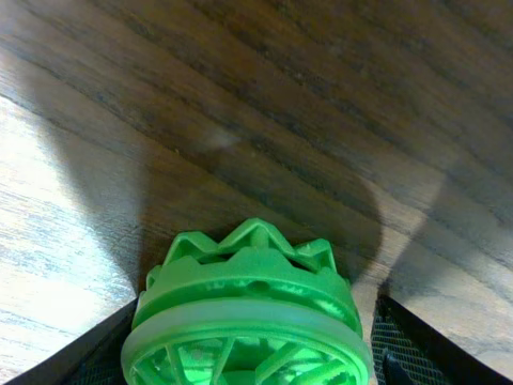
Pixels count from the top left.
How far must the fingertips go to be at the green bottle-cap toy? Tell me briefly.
It measures 0.036 meters.
